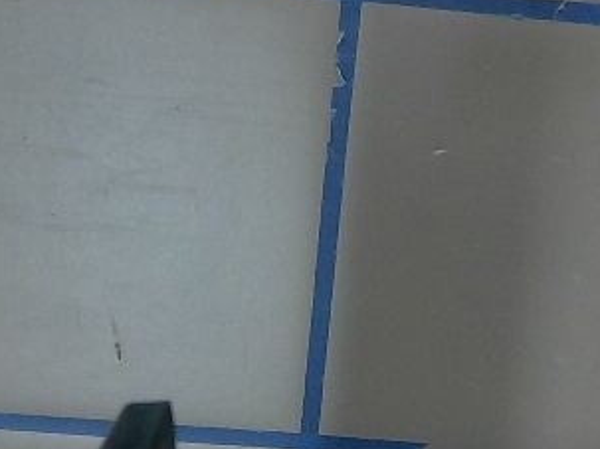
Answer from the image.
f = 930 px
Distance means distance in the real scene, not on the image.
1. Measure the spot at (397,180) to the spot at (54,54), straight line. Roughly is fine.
0.17 meters
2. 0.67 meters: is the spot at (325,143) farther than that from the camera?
no
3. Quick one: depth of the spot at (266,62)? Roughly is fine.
0.44 meters
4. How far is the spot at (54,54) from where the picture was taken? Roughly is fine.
0.45 meters
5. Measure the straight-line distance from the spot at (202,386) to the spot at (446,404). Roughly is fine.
0.13 meters
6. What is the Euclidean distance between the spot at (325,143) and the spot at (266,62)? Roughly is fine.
0.05 meters
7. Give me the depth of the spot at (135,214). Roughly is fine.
0.47 meters
